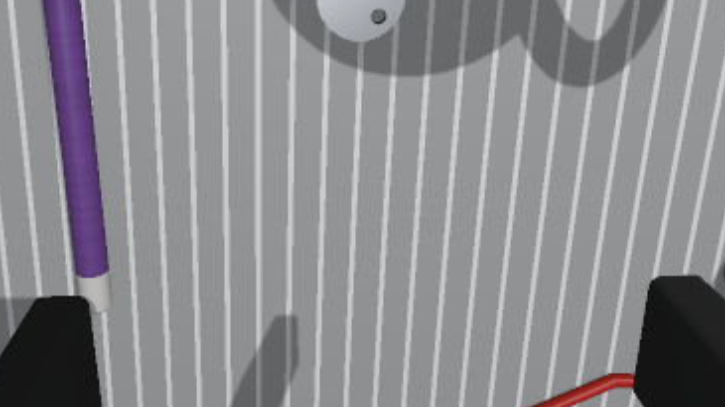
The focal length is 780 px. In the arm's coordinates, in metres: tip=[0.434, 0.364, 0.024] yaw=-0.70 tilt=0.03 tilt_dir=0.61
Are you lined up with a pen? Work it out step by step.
Pen: pixel (72, 92)
Spot straight below the gripper: (308, 73)
Offset right in the image ≈ -0.060 m
Offset up in the image ≈ -0.001 m
Image right, in the arm's axes = (cos(yaw), sin(yaw)) = (cos(-0.70), sin(-0.70)) = (0.765, -0.644)
Image up, in the arm's axes = (-sin(yaw), cos(yaw)) = (0.644, 0.765)
Move = offset right × image right + offset up × image up = -0.060 × (0.765, -0.644) + (-0.001) × (0.644, 0.765) = (-0.047, 0.038) m
New position = tip + move = (0.434, 0.364) + (-0.047, 0.038) = (0.387, 0.402) m
Distance to move = √((-0.047)² + 0.038²) = 0.060 m
Lined up (within 0.02 m)? 0.060 ≥ 0.02, so no
